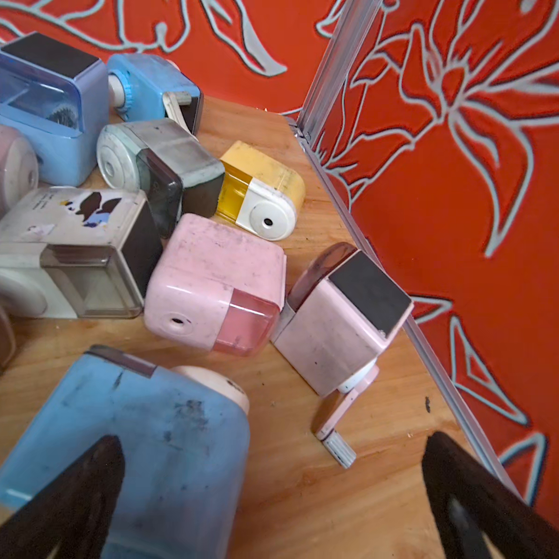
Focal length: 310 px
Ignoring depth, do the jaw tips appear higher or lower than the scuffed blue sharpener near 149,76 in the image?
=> Lower.
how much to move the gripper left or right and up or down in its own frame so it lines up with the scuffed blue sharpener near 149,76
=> Left by 12.0 cm; up by 11.1 cm.
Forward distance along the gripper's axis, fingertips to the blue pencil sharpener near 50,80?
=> 16.9 cm.
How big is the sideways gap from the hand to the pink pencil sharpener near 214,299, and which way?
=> Left by 3.6 cm.
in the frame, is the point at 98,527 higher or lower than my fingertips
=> Lower.
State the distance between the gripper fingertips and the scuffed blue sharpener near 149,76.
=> 31.8 cm.
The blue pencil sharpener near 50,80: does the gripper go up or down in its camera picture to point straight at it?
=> Up.
